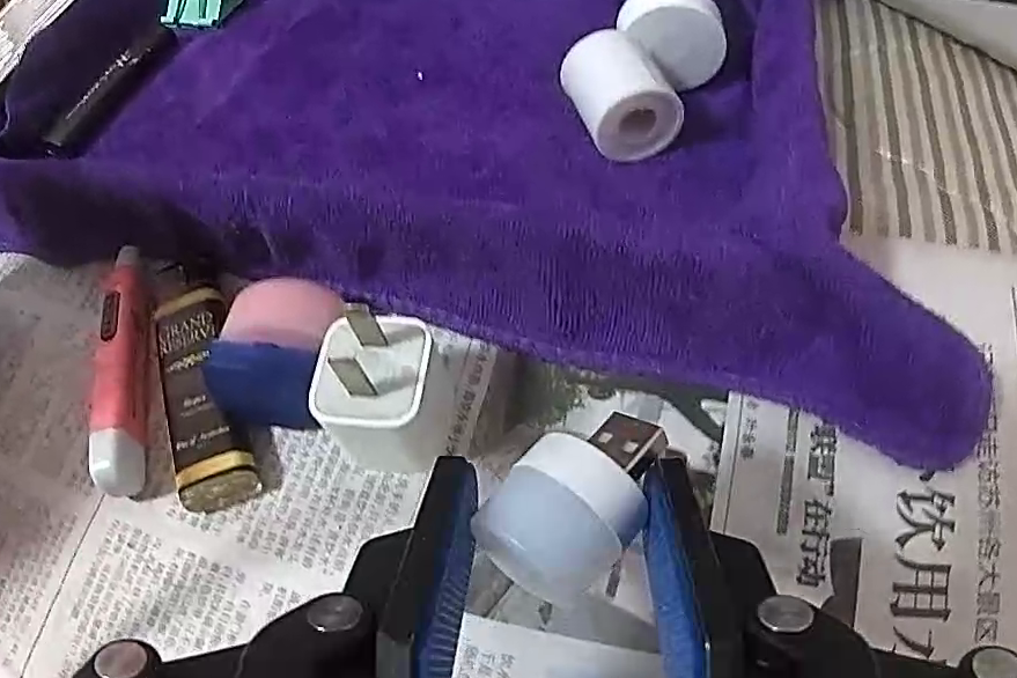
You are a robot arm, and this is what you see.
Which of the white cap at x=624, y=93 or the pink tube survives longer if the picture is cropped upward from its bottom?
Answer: the white cap
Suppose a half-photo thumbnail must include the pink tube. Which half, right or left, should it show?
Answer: left
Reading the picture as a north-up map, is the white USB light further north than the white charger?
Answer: no
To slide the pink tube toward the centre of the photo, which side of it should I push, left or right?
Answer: left
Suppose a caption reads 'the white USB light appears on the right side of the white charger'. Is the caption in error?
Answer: no
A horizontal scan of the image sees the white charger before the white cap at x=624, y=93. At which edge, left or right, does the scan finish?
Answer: right
